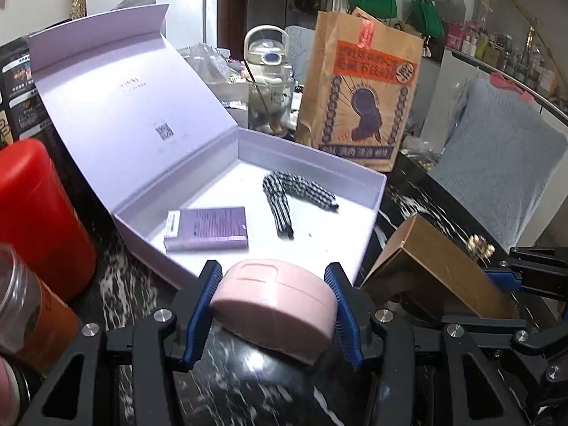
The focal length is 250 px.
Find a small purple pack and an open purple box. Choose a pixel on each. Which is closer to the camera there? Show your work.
Small purple pack: pixel (208, 229), depth ≈ 26.2 cm
Open purple box: pixel (371, 186), depth ≈ 30.6 cm
Depths: 26.2 < 30.6
Answer: small purple pack
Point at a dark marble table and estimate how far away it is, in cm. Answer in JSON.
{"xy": [255, 396], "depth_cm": 15.6}
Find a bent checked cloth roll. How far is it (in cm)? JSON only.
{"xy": [277, 189], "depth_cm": 30.1}
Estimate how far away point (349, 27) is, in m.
0.240
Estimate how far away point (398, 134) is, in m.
0.353
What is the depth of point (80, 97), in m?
0.214
